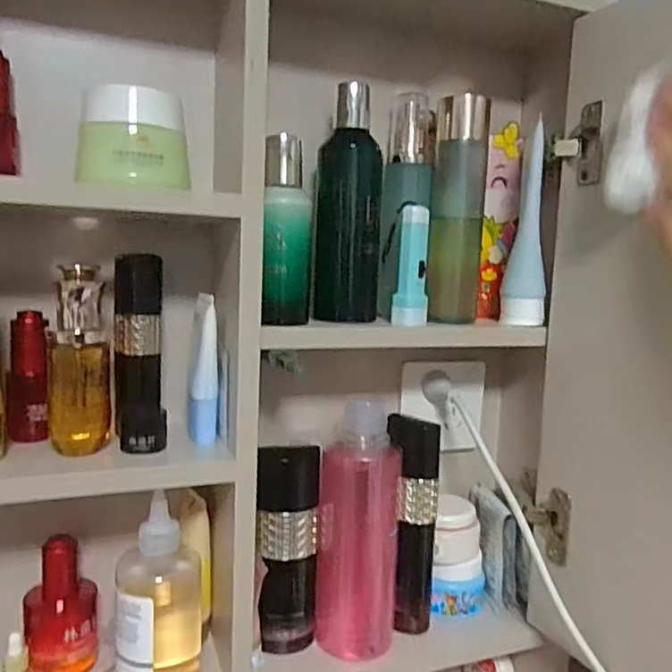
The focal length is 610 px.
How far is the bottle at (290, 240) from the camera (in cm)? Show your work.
Edge pixels: (288, 133), (286, 326)
Physical span ≈ 13.6 cm
Apparent span = √((288 - 286)² + (326 - 133)²) = 193 px
Depth = focal length · physical span / apparent span = 610 · 13.6 / 193 = 43.0 cm
